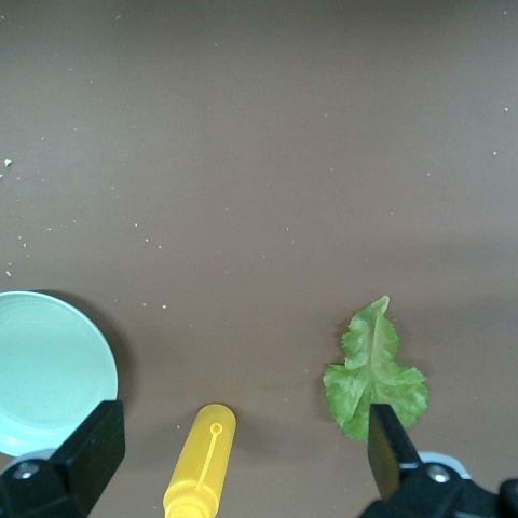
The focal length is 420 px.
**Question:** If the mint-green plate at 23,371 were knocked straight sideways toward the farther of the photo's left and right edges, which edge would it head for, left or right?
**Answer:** Right.

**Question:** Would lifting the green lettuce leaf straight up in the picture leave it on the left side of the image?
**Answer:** No.

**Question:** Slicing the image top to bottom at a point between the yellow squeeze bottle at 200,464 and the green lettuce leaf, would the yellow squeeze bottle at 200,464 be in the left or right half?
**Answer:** Left.

